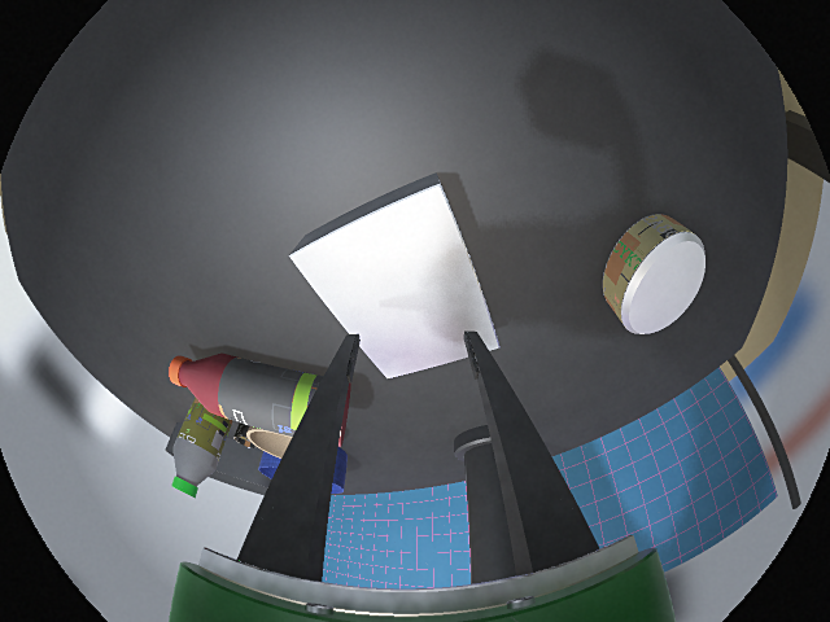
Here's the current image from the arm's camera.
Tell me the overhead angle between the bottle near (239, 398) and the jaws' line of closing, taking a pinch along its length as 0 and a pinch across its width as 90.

12 degrees

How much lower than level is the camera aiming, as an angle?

50 degrees

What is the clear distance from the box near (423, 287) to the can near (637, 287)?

9 cm

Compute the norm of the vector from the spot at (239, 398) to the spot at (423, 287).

17 cm

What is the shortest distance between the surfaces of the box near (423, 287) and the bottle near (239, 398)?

4 cm

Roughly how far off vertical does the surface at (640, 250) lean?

0 degrees

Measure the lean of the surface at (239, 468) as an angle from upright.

0 degrees

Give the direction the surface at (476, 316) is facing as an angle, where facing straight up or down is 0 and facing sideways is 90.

0 degrees

